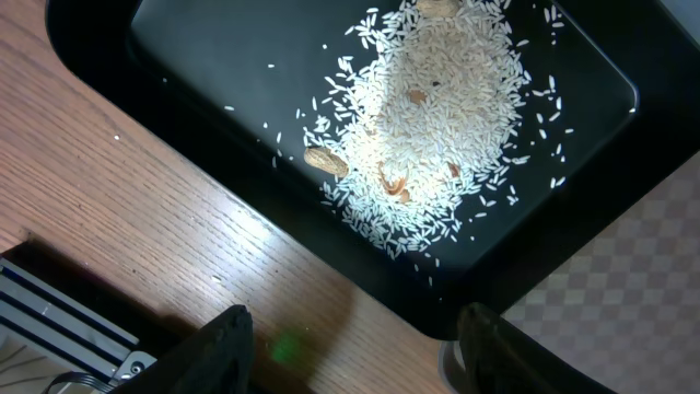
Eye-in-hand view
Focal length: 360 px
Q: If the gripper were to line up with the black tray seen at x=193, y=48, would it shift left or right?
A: left
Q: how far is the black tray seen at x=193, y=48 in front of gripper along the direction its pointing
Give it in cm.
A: 14 centimetres
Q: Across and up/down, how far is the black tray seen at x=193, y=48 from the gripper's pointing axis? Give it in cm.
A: 9 centimetres left and 6 centimetres up
